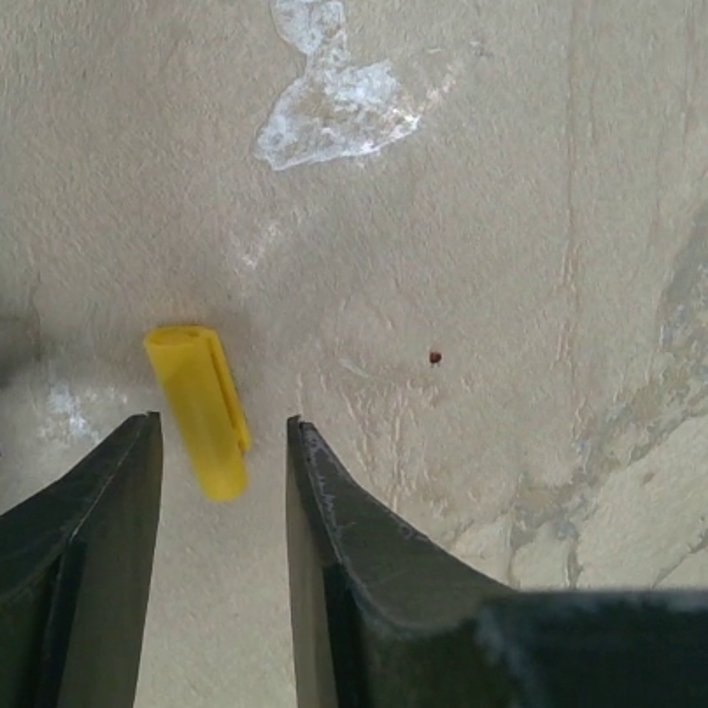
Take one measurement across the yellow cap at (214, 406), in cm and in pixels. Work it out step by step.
True size ≈ 1.4 cm
Opposite edges: (176, 421), (237, 397)
Apparent size = √((237 - 176)² + (421 - 397)²) = 66 px
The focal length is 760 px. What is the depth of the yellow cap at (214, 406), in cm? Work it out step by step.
Distance from the camera = focal length · true size / apparent size = 760 · 1.4 / 66 = 16.1 cm
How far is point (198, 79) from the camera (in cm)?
13.9
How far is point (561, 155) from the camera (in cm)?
16.2
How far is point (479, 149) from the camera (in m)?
0.157
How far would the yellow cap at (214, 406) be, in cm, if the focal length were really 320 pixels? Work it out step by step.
Distance from the camera = focal length · true size / apparent size = 320 · 1.4 / 66 = 6.8 cm
